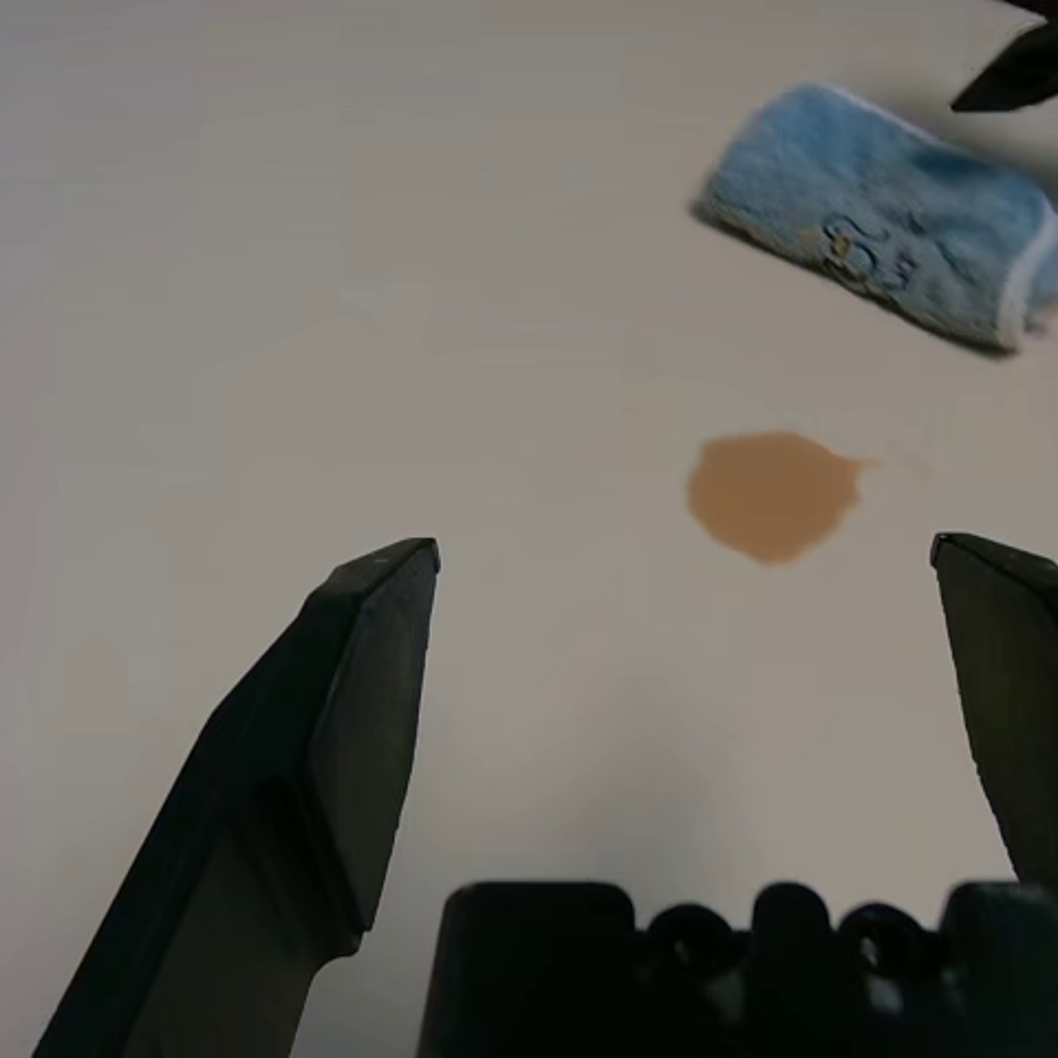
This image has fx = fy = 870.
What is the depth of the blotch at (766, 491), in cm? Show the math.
Actual size ≈ 5.0 cm
Endpoints: (697, 461), (838, 524)
Apparent size = √((838 − 697)² + (524 − 461)²) = 154 px
Distance = focal length × actual size / apparent size = 870 × 5.0 / 154 = 28.2 cm
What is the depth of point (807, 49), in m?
0.548
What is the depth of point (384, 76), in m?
0.421
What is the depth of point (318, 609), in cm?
9.4
